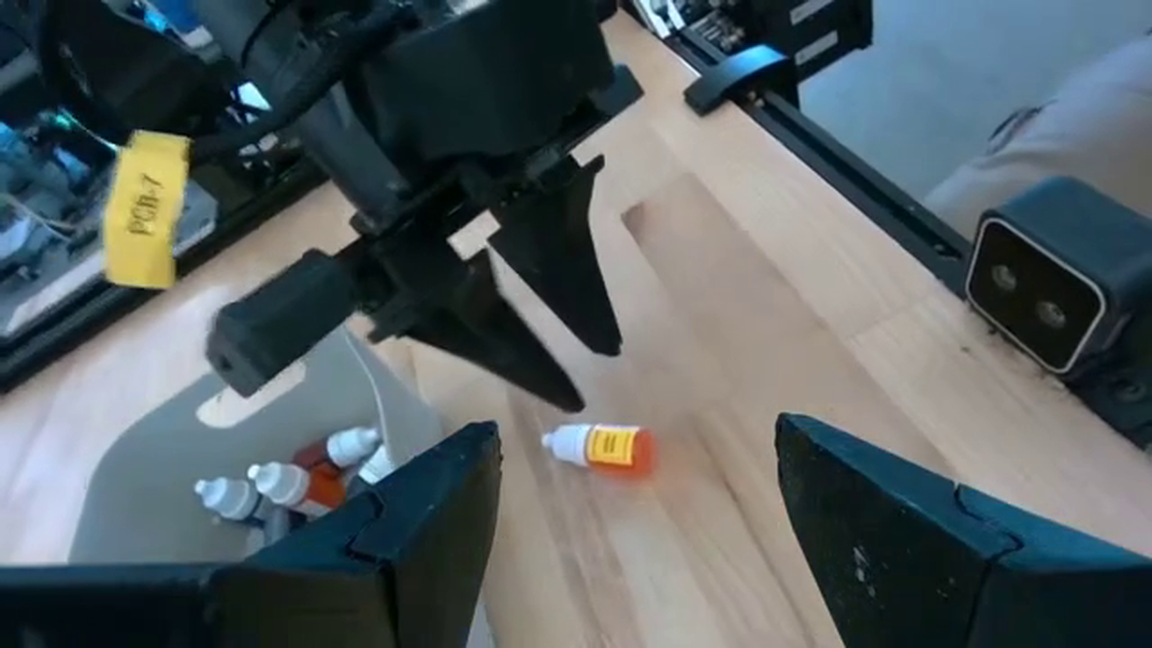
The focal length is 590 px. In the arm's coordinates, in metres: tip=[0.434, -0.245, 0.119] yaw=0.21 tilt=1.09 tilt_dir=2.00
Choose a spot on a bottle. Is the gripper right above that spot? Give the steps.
Bottle: at (614, 449)
Going straight down, the gripper lands at: (750, 598)
Error right in the image ≈ -0.040 m
Error up in the image ≈ 0.054 m
Image right, in the arm's axes = (cos(yaw), sin(yaw)) = (cos(0.21), sin(0.21)) = (0.978, 0.208)
Image up, in the arm's axes = (-sin(yaw), cos(yaw)) = (-0.208, 0.978)
Move = error right × image right + error up × image up = -0.040 × (0.978, 0.208) + 0.054 × (-0.208, 0.978) = (-0.050, 0.044) m
Target = tip + move = (0.434, -0.245) + (-0.050, 0.044) = (0.384, -0.201) m
Length of the move = √((-0.050)² + 0.044²) = 0.067 m
Lined up (within 0.02 m)? 0.067 ≥ 0.02, so no
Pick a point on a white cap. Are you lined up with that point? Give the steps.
White cap: at (229, 495)
Going straight down, the gripper lands at: (750, 598)
Error right in the image ≈ -0.225 m
Error up in the image ≈ 0.058 m
Image right, in the arm's axes = (cos(yaw), sin(yaw)) = (cos(0.21), sin(0.21)) = (0.978, 0.208)
Image up, in the arm's axes = (-sin(yaw), cos(yaw)) = (-0.208, 0.978)
Move = error right × image right + error up × image up = -0.225 × (0.978, 0.208) + 0.058 × (-0.208, 0.978) = (-0.232, 0.010) m
Target = tip + move = (0.434, -0.245) + (-0.232, 0.010) = (0.202, -0.235) m
Length of the move = √((-0.232)² + 0.010²) = 0.232 m
Lined up (within 0.02 m)? 0.232 ≥ 0.02, so no
